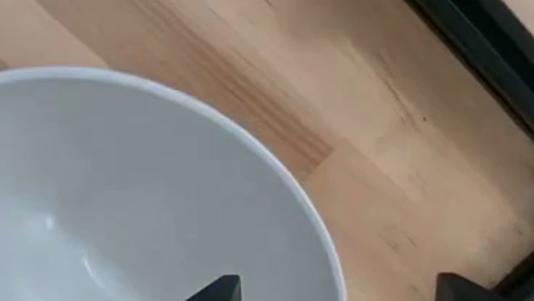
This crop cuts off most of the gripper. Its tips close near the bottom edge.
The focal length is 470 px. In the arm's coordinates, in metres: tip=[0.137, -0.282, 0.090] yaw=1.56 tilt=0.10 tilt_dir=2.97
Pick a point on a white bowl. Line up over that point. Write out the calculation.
White bowl: at (60, 197)
Going straight down, the gripper lands at: (317, 195)
Error right in the picture ~ -0.103 m
Error up in the picture ~ 0.004 m
Picture right, in the arm's axes = (cos(yaw), sin(yaw)) = (cos(1.56), sin(1.56)) = (0.011, 1.000)
Picture up, in the arm's axes = (-sin(yaw), cos(yaw)) = (-1.000, 0.011)
Move = error right * picture right + error up * picture up = -0.103 * (0.011, 1.000) + 0.004 * (-1.000, 0.011) = (-0.005, -0.103) m
Target = tip + move = (0.137, -0.282) + (-0.005, -0.103) = (0.132, -0.385) m
Length of the move = sqrt((-0.005)**2 + (-0.103)**2) = 0.103 m
Lined up to begin with (within 0.02 m)? 0.103 >= 0.02, so no
